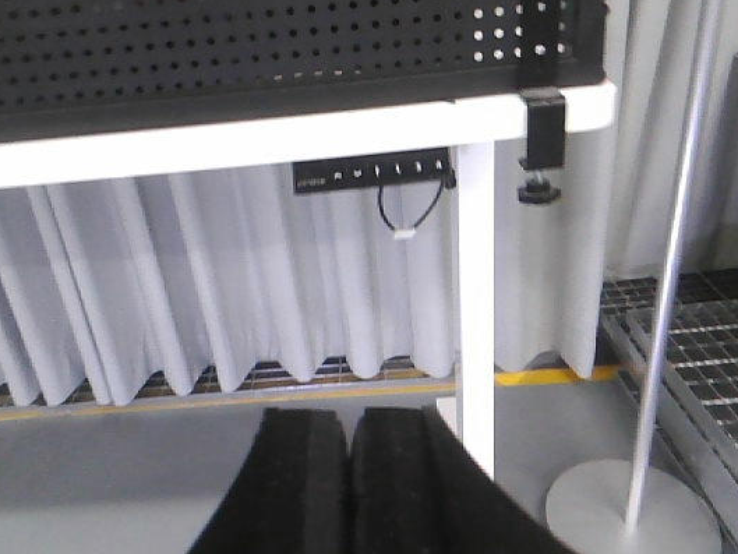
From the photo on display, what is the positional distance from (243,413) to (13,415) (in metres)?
0.530

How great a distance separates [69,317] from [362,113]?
1099mm

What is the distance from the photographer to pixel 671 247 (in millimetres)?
926

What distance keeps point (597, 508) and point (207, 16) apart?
41.03 inches

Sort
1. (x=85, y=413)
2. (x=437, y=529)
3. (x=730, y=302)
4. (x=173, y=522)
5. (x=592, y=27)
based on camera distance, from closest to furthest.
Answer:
(x=437, y=529)
(x=592, y=27)
(x=173, y=522)
(x=730, y=302)
(x=85, y=413)

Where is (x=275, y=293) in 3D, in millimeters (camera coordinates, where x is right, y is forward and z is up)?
(-199, 1466, -36)

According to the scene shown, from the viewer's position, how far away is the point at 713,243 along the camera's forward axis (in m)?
1.639

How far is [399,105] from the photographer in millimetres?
576

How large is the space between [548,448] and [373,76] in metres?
1.028

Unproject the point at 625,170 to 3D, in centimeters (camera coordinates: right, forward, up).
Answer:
(53.6, 147.7, 22.2)

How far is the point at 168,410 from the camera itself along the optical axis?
1.556 metres

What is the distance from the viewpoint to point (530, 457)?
1.375 metres

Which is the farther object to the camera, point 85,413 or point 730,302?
point 85,413

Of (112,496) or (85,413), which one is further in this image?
(85,413)

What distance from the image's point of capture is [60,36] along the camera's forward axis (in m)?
0.539

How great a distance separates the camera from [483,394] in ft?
3.306

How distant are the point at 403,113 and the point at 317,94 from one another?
73mm

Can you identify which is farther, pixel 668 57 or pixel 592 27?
pixel 668 57

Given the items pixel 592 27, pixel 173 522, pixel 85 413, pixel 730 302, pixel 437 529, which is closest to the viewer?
pixel 437 529

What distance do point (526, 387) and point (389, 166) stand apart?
3.584ft

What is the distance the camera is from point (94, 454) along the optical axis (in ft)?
4.778

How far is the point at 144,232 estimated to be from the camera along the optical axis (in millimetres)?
1363

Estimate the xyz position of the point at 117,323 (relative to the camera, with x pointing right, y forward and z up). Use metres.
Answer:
(-0.537, 1.472, -0.099)
